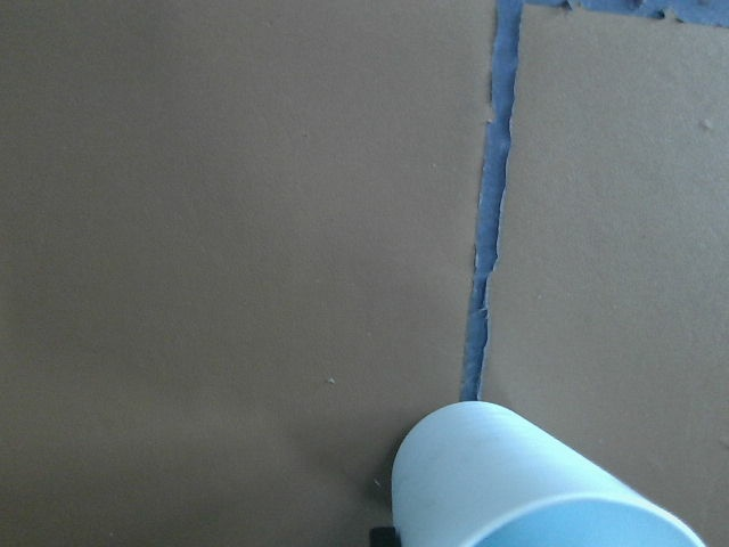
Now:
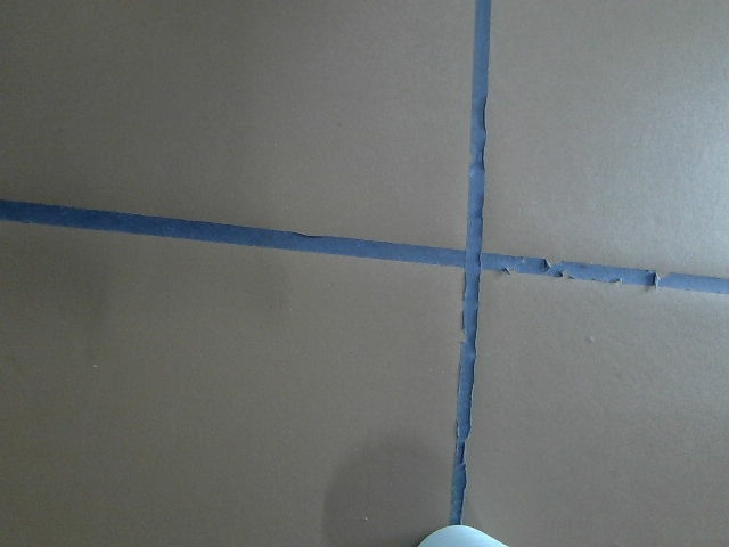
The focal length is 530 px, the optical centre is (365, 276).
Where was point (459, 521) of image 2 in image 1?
[475, 393]
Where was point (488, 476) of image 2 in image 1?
[523, 331]
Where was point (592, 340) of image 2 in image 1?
[710, 126]
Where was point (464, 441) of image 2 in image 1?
[486, 276]
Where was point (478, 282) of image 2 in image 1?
[519, 23]
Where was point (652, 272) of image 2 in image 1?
out of view
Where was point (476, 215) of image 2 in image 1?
out of view
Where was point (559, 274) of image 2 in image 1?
[660, 14]
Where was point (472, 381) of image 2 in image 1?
[502, 184]
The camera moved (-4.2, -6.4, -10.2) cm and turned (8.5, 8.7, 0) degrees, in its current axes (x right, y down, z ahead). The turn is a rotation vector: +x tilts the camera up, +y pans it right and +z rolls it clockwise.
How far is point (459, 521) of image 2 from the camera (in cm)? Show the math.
In image 1: (475, 393)
Lens distortion: small
Without the rotation = (475, 393) rotated by (-8.5, -8.7, 0) degrees = (396, 476)
Shift in x = 396 − 459 = -63 px
Pixels from centre = 396 − 365 = 31 px
Depth = (focal length × move right − pixels from centre × move ahead) ÷ shift = (530 × (-4.2) − 31 × (-10.2)) ÷ (-63) = (-2226 − (-316.2)) ÷ (-63) = -1909.8 ÷ (-63) = 30.3 cm
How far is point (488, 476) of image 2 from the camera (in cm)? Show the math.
In image 1: (523, 331)
Lens distortion: small
Without the rotation = (523, 331) rotated by (-8.5, -8.7, 0) degrees = (441, 409)
Shift in y = 409 − 476 = -67 px
Pixels from centre = 409 − 276 = 133 px
Depth = (focal length × move down − pixels from centre × move ahead) ÷ shift = (530 × (-6.4) − 133 × (-10.2)) ÷ (-67) = (-3392 − (-1356.6)) ÷ (-67) = -2035.4 ÷ (-67) = 30.4 cm
